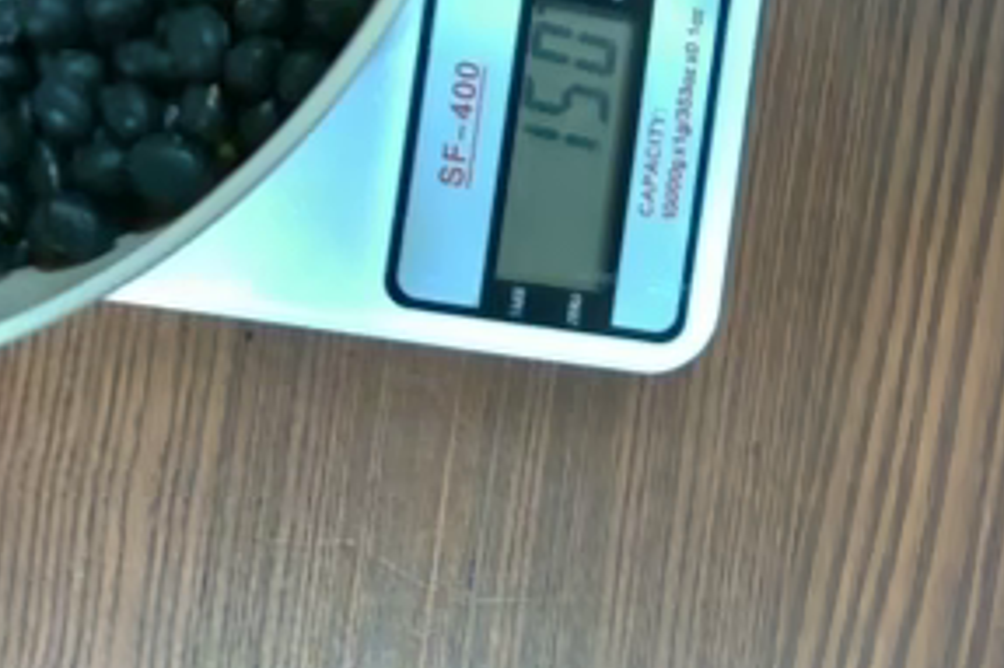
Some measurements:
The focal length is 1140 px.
the display width (real) (cm) = 2
the display maximum length (cm) = 5
camera range to the scale (cm) = 20
